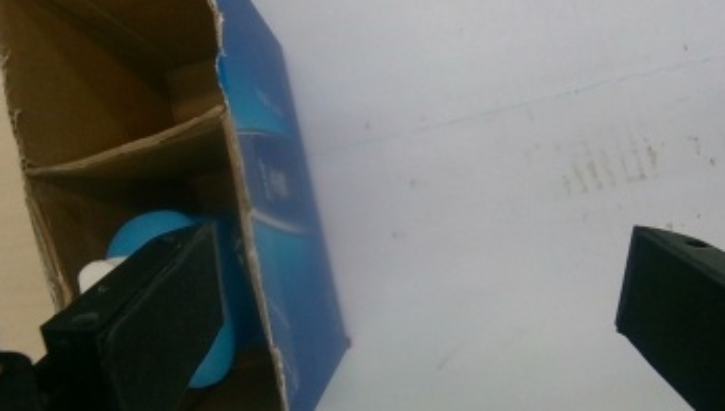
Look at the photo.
the point at (193, 107) depth	35.4 cm.
the point at (566, 368) distance to camera	32.2 cm.
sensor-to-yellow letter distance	Not in this picture.
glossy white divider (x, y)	No glossy white divider visible.
